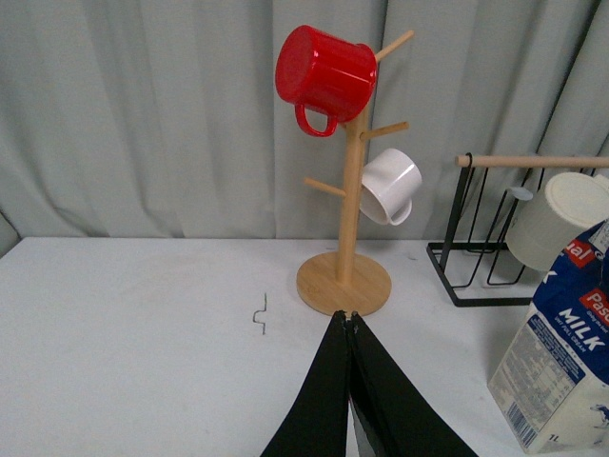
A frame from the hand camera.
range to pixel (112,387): 38.5 cm
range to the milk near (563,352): 29.3 cm
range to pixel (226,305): 49.1 cm
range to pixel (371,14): 41.5 cm
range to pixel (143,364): 41.1 cm
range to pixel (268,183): 54.0 cm
